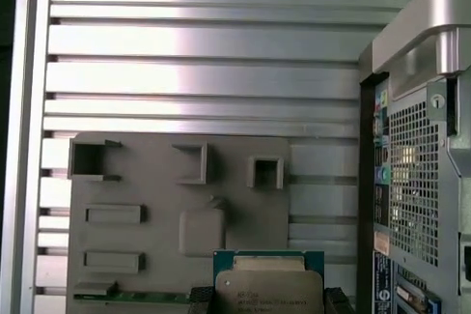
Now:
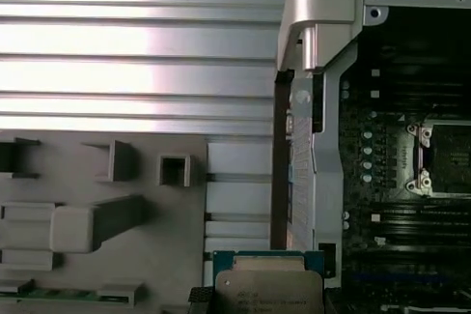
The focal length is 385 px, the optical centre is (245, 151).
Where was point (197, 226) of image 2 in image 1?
[282, 228]
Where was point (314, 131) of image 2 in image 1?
[448, 135]
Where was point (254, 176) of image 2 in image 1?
[334, 178]
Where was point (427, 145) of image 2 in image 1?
out of view
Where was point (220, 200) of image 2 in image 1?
[303, 202]
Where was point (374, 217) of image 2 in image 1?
hidden
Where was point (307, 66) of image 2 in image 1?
[443, 70]
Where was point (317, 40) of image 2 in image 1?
[458, 44]
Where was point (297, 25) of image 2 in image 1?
[432, 29]
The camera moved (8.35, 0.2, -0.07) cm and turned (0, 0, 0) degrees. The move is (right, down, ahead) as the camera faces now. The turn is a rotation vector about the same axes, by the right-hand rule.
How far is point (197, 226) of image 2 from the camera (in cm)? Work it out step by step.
Same point in image 1: (282, 228)
Lens distortion: small
With the camera's turn undone = (282, 228) rotated by (0, 0, 0) degrees = (282, 228)
Parallax in x = 282 - 197 = 85 px
Pixels from centre = 282 - 245 = 37 px
Depth = (focal length * move right - pixels from centre * move ahead) / parallax = (385 * 8.35 - 37 * (-0.07)) / 85 = (3214.75 - (-2.59)) / 85 = 3217.34 / 85 = 37.9 cm
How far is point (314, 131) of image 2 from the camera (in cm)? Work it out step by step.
Same point in image 1: (448, 135)
Lens distortion: small
With the camera's turn undone = (448, 135) rotated by (0, 0, 0) degrees = (448, 135)
Parallax in x = 448 - 314 = 134 px
Pixels from centre = 448 - 245 = 203 px
Depth = (focal length * move right - pixels from centre * move ahead) / parallax = (385 * 8.35 - 203 * (-0.07)) / 134 = (3214.75 - (-14.21)) / 134 = 3228.96 / 134 = 24.1 cm
